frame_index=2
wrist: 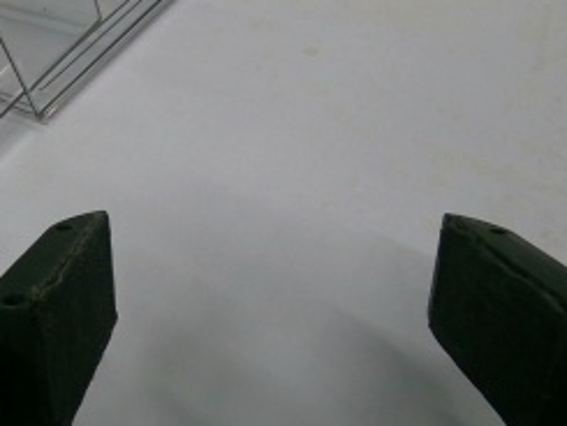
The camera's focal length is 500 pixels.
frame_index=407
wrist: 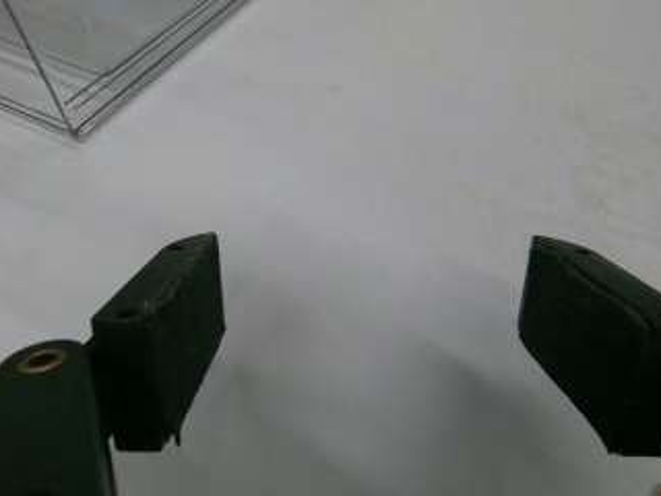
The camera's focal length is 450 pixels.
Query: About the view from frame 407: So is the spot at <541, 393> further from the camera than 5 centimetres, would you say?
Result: yes
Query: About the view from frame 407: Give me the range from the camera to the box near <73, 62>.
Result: 17.6 centimetres
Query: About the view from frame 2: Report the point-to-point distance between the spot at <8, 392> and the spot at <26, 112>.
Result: 12.6 centimetres
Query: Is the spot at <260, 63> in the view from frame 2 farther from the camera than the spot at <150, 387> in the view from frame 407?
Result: yes
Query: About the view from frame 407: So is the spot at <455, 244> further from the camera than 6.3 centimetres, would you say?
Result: yes
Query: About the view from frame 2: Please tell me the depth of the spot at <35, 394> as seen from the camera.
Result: 6.4 centimetres
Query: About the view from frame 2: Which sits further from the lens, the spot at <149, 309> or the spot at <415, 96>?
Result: the spot at <415, 96>
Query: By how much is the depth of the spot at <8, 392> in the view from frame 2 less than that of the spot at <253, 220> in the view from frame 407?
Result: 7.6 centimetres
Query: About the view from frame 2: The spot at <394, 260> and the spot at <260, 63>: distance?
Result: 8.8 centimetres
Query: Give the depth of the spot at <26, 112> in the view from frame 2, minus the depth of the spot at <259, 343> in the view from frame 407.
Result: 4.7 centimetres
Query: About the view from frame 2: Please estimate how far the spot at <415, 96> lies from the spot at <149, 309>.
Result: 10.9 centimetres
